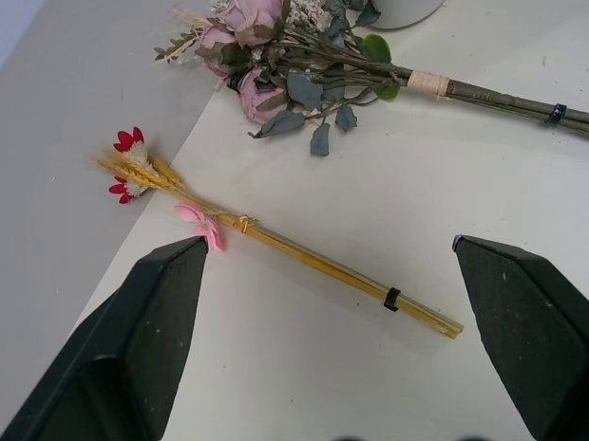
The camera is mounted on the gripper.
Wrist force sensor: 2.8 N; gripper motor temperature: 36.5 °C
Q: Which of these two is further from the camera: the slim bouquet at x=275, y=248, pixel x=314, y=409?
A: the slim bouquet at x=275, y=248
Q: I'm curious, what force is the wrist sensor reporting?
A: The wrist force sensor is reporting 2.8 N.
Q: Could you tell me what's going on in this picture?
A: Two bundles of dried or artificial flowers lie on a white surface, one with wheat-like stalks, red-petaled flowers and a pink bow, the other with pink blooms and grey-green leaves. Two dark gripper fingers reach in from the left and right sides, open and empty.
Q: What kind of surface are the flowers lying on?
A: A plain white tabletop
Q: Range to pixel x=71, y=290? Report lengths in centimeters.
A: 32.8 centimeters
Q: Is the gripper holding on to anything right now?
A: No, the dark fingers are open and aren't holding anything.
